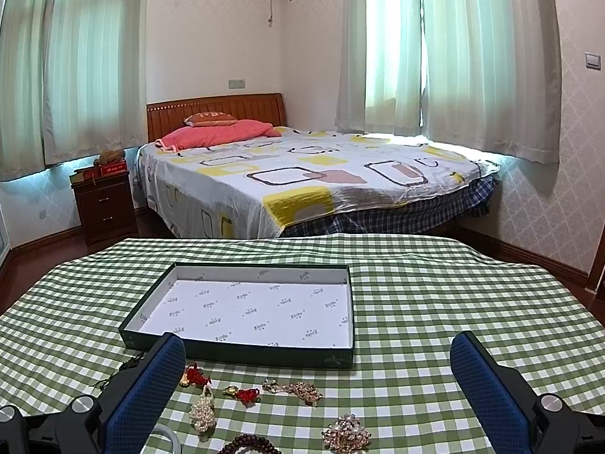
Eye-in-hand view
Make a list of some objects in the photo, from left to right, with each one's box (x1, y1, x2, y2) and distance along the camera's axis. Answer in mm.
1. brown wooden nightstand: [72, 171, 138, 246], 1965 mm
2. dark green box: [119, 262, 354, 369], 483 mm
3. bed: [137, 94, 498, 239], 988 mm
4. pink pillow: [156, 119, 281, 151], 2142 mm
5. gold hair clip: [262, 378, 323, 407], 342 mm

